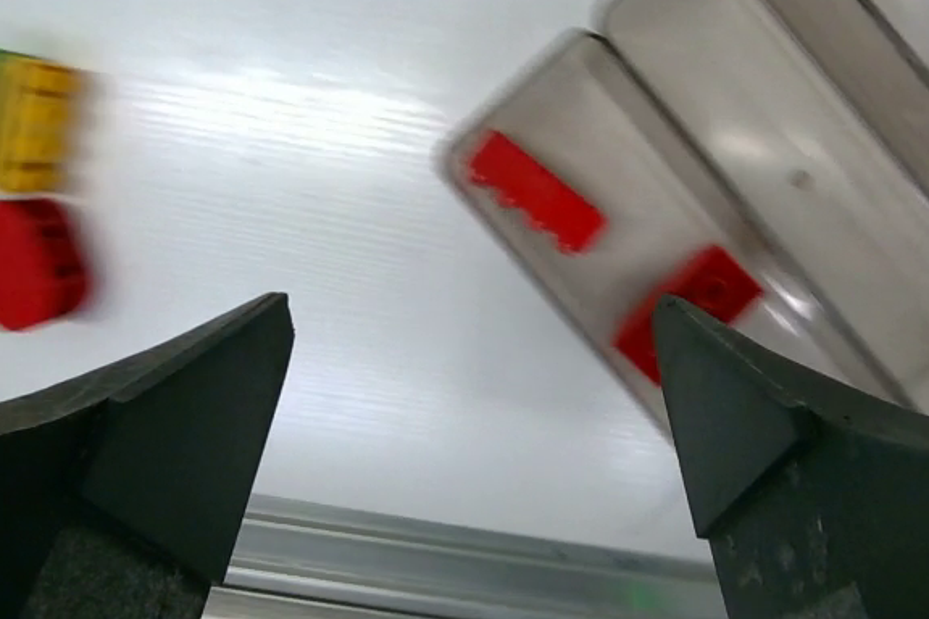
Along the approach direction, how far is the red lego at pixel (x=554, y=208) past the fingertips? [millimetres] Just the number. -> 96
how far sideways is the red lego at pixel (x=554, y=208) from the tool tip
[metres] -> 0.030 to the right
